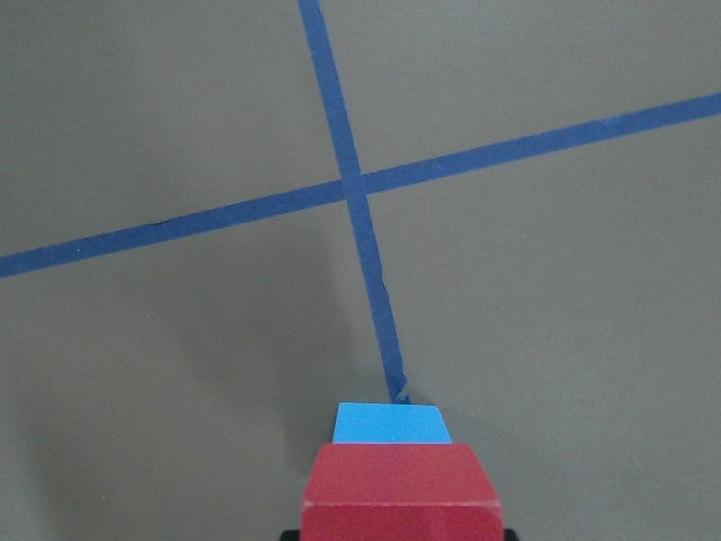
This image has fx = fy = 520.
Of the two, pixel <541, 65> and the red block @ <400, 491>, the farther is pixel <541, 65>.
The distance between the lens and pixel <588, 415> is 10.3 inches.
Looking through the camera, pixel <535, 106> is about 9.7 inches away.
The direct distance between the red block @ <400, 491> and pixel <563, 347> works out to 6.0 inches.
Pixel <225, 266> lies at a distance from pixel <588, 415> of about 7.6 inches.
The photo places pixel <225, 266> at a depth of 10.0 inches.
